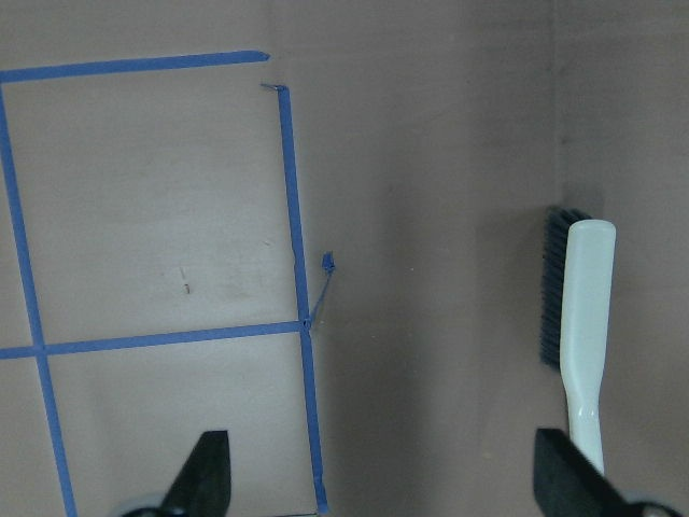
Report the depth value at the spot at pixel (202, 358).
About 46.2 cm.
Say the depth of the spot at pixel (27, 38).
I'd estimate 41.5 cm.
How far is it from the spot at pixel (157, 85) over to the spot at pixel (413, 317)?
Around 30.4 cm.
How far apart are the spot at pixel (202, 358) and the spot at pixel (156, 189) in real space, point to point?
Approximately 15.9 cm.
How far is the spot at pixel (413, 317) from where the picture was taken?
Roughly 46.5 cm from the viewpoint.
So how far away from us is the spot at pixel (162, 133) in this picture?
The depth is 43.1 cm.
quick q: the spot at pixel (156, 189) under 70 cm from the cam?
Yes
